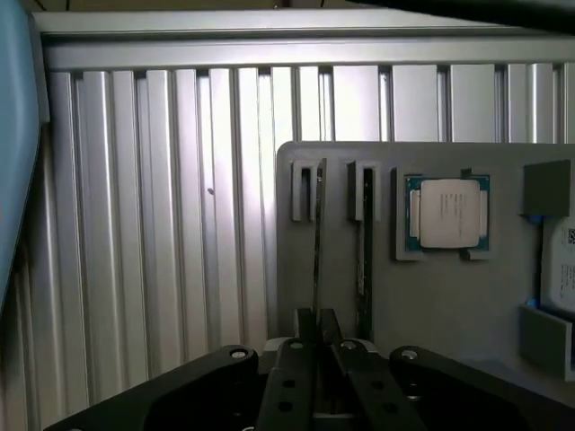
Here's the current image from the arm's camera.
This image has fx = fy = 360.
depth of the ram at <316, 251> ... 22.6 centimetres
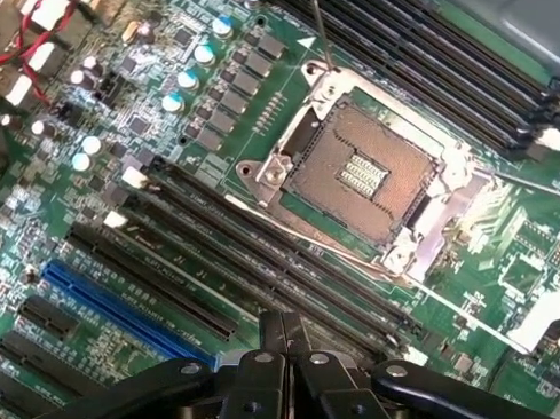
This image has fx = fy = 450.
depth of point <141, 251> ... 20.9 centimetres
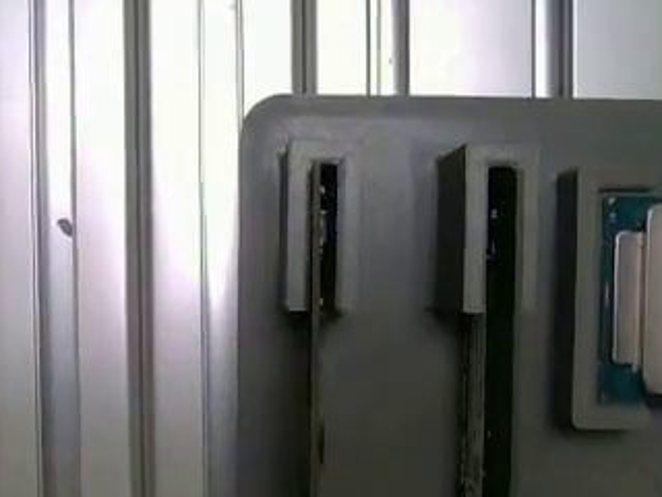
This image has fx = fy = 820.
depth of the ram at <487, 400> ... 17.8 centimetres
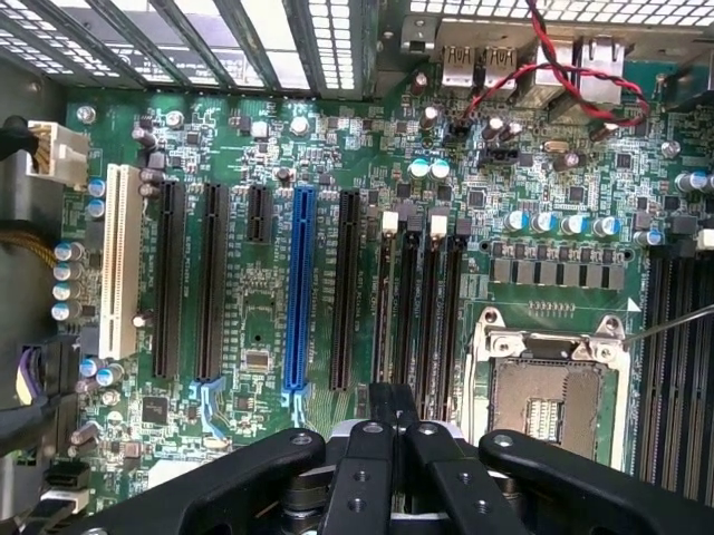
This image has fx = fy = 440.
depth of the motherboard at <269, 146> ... 20.3 centimetres
